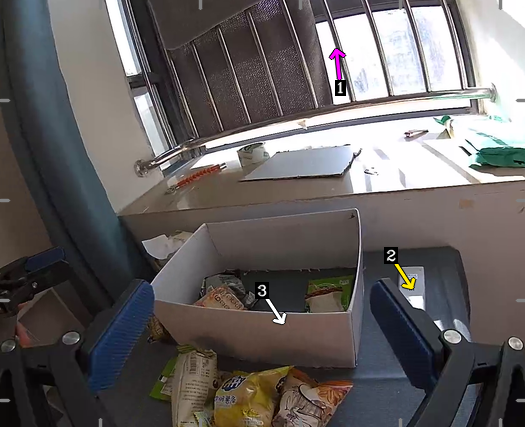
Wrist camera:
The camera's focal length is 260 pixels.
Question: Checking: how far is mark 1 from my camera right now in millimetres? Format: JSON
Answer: {"answer_mm": 671}

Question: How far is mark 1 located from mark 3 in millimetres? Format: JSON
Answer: {"answer_mm": 770}

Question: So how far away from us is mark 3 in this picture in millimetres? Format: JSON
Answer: {"answer_mm": 256}

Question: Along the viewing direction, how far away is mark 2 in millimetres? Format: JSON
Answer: {"answer_mm": 336}

